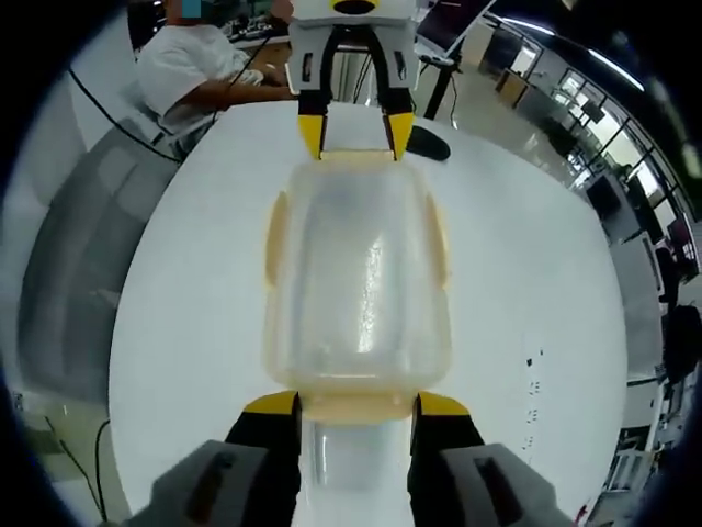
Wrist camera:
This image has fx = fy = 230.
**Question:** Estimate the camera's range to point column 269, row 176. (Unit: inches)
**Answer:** The depth is 11.6 in.

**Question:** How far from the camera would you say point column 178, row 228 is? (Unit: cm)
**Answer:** Depth: 25.0 cm.

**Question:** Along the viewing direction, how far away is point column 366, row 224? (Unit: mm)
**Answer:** 205 mm or so.

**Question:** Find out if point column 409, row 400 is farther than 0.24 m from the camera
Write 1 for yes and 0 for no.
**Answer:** 0

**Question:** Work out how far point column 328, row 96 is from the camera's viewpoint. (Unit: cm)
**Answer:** Somewhere near 13.9 cm.

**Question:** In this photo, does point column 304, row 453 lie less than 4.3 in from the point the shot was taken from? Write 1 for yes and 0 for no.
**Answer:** 0

